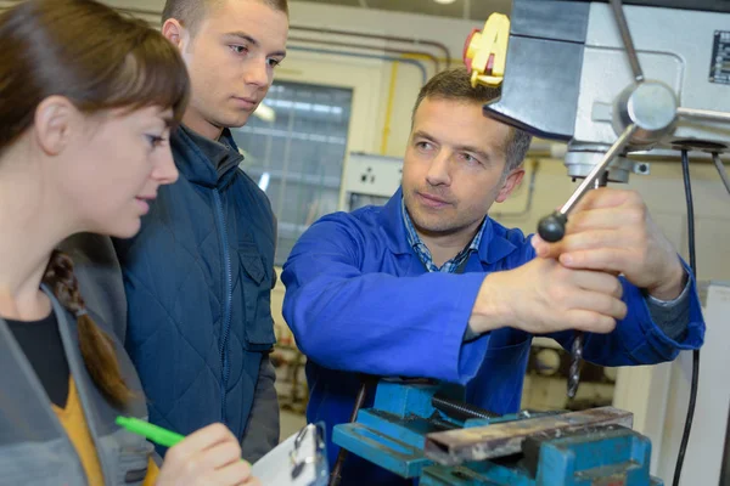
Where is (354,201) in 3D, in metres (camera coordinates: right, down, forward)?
(-0.05, -0.20, 3.22)

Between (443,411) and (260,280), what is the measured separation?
0.49 meters

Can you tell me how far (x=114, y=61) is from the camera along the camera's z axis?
2.41 ft

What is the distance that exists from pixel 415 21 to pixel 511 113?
2966mm

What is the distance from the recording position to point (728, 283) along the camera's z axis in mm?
1741

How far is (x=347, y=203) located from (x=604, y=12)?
260 centimetres

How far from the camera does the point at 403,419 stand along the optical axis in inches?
28.7

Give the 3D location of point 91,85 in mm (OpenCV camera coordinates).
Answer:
(-284, -164, 718)

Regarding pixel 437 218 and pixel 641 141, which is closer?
pixel 641 141

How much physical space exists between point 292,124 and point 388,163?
2.54ft

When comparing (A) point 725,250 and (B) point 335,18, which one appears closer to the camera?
(A) point 725,250

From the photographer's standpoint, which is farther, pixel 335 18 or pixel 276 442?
pixel 335 18

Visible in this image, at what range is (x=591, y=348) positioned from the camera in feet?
3.41

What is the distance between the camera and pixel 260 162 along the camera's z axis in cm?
367

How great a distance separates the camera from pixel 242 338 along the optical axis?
1095 millimetres

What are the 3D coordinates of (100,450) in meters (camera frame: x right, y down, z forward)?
(-0.28, 0.22, 0.74)

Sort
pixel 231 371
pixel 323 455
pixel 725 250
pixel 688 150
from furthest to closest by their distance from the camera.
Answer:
pixel 725 250
pixel 231 371
pixel 688 150
pixel 323 455

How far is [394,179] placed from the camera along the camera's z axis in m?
3.09

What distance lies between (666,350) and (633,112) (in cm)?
41

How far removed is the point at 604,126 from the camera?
2.22ft

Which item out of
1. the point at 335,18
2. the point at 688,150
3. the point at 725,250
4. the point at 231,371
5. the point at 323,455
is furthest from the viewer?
the point at 335,18

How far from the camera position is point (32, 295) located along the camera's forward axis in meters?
0.78

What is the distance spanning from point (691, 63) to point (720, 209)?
2.65 m
